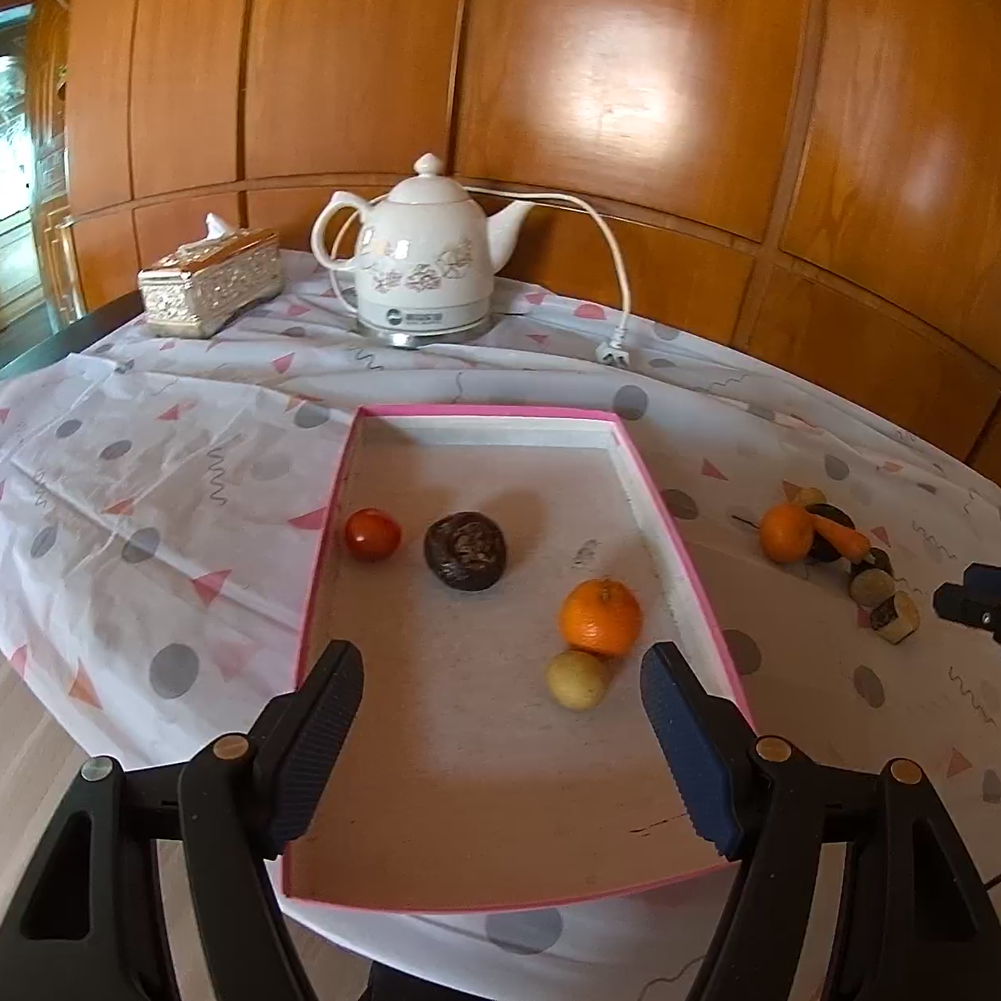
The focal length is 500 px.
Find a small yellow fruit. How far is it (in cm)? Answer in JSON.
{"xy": [577, 676], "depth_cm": 20.4}
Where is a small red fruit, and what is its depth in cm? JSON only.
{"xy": [372, 534], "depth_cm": 25.5}
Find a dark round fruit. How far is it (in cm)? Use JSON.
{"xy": [465, 552], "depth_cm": 24.7}
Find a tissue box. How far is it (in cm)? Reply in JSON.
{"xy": [207, 280], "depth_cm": 45.5}
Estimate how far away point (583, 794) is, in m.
0.183
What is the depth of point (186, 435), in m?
0.348
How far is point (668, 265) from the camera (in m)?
0.489
